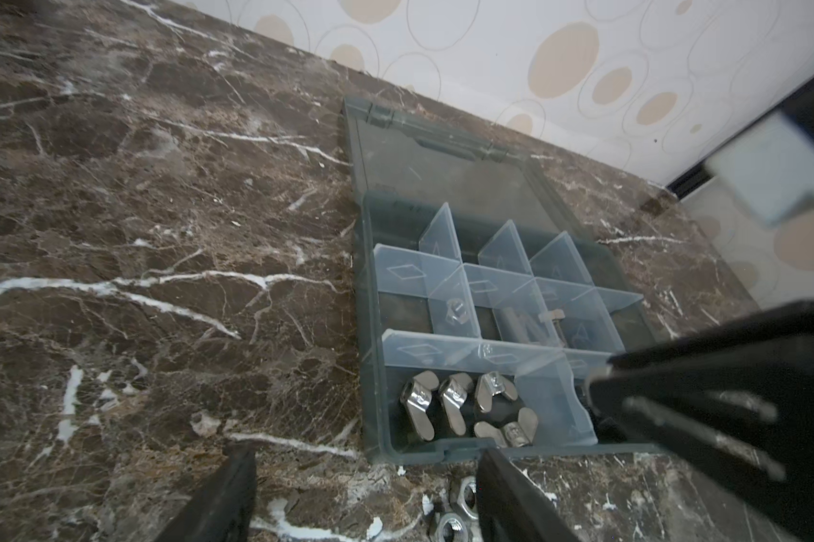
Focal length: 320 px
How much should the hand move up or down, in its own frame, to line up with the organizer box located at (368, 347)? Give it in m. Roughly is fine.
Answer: It's 0.04 m down.
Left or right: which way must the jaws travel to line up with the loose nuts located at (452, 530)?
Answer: Right, I think.
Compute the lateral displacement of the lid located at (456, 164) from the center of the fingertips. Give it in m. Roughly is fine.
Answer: Roughly 0.13 m to the right.
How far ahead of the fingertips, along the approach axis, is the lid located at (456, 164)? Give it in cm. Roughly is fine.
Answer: Around 40 cm forward.
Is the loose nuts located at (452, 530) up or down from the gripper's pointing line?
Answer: Shift down.
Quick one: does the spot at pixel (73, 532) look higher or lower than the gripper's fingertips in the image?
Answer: The spot at pixel (73, 532) is lower in the image.
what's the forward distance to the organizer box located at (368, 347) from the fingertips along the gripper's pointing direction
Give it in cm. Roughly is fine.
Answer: Around 11 cm to go.
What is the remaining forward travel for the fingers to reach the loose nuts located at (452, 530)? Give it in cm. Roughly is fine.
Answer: 6 cm in the pointing direction.
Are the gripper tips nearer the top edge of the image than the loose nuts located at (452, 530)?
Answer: Yes.
